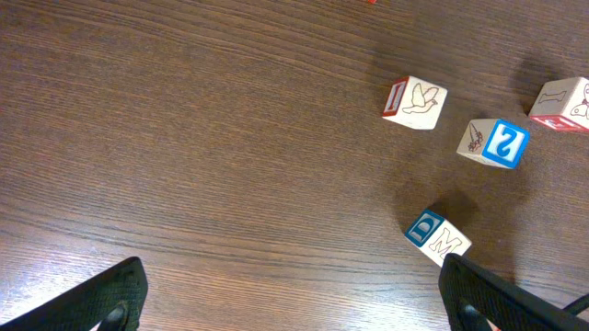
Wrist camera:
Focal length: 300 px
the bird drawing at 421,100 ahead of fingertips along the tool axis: 13.8 centimeters
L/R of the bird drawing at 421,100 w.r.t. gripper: right
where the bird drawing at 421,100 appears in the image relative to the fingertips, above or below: above
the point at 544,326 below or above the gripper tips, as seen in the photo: below
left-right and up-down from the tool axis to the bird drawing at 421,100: right 9.0 centimeters, then up 2.2 centimeters
